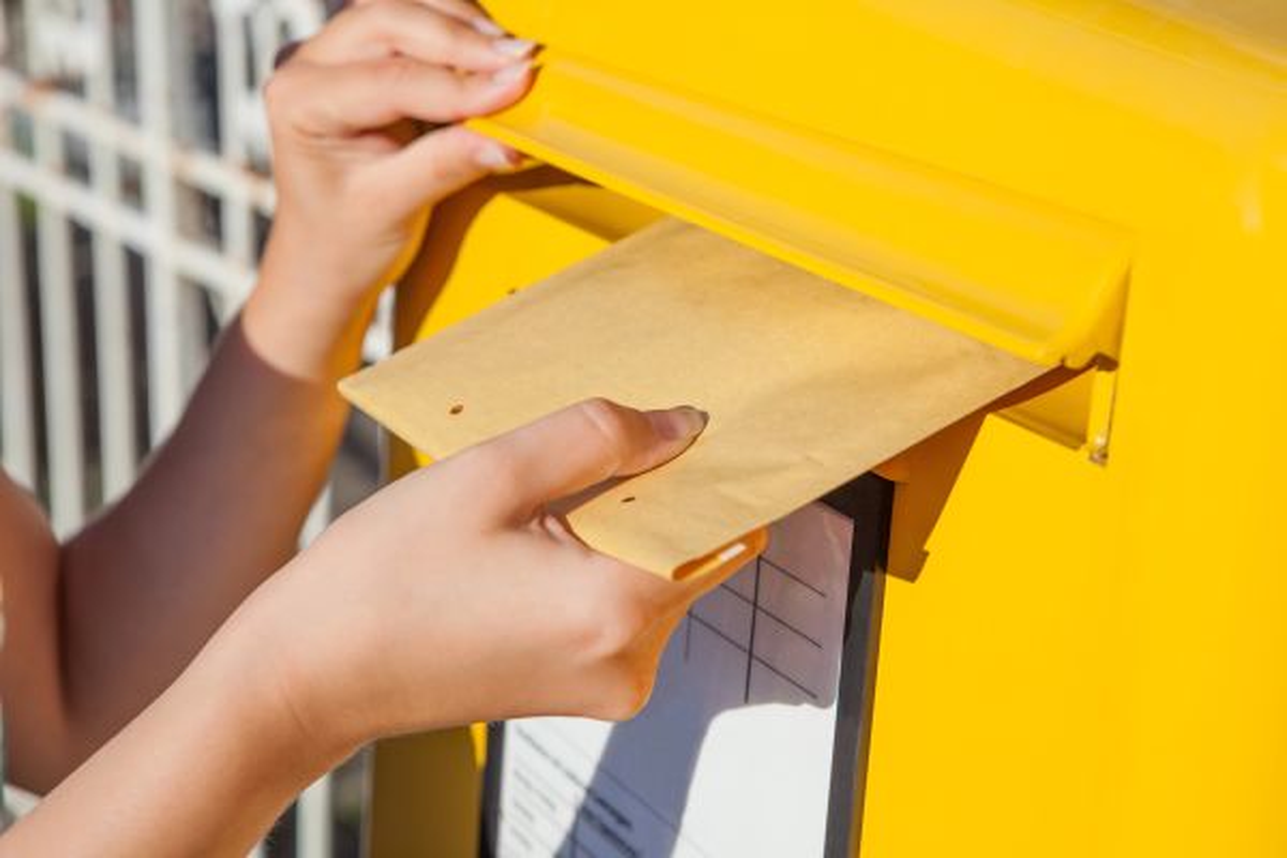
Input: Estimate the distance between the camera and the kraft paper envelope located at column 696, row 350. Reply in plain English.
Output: I'd say 35.4 in.
